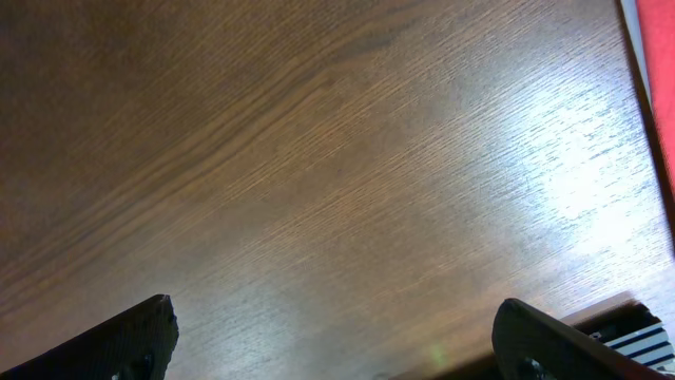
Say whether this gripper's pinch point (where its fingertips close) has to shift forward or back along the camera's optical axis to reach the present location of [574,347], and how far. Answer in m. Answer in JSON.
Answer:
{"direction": "back", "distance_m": 0.029}

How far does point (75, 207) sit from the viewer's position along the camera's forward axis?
0.272 metres

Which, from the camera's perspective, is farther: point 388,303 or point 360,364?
point 360,364

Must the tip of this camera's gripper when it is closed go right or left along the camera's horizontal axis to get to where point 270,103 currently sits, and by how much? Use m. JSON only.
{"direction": "left", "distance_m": 0.044}

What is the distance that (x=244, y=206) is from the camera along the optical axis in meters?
0.269

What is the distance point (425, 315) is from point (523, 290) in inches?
3.51

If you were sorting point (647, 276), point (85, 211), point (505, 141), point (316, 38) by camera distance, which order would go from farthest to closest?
point (647, 276) > point (85, 211) > point (505, 141) > point (316, 38)

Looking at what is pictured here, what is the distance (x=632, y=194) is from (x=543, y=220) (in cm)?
6.6

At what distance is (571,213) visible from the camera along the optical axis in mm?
268

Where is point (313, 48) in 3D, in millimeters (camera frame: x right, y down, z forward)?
(-13, -90, 219)

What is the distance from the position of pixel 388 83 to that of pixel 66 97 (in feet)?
0.727

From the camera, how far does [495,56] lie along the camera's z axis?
22.0 centimetres

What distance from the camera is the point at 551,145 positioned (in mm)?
245

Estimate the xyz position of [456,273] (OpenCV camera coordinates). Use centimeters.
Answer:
(10.5, 7.4, 29.5)

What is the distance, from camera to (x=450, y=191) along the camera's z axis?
0.858 ft

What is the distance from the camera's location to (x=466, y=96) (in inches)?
9.09

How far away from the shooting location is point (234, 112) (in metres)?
0.237

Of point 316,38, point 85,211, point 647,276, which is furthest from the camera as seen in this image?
point 647,276

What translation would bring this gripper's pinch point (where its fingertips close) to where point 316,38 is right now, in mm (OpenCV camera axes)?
(-11, -130, 122)

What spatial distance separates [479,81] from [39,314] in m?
0.432

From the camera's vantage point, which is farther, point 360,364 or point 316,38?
point 360,364

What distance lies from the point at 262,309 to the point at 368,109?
20.5cm

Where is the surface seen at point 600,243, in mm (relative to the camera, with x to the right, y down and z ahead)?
(220, 45, 280)

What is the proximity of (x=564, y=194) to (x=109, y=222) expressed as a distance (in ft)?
1.188

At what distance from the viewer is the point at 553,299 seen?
0.306m

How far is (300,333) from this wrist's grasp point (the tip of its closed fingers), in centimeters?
25.7

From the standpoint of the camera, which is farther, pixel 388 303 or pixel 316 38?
pixel 388 303
